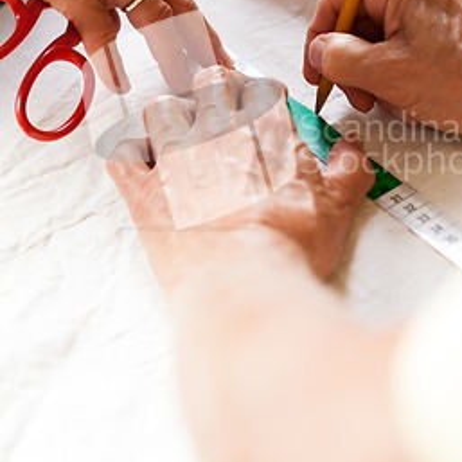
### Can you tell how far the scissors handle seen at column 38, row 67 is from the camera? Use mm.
847 millimetres

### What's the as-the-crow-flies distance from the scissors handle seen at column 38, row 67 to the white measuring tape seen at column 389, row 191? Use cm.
21.2 centimetres

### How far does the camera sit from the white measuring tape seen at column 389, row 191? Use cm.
80.2 centimetres

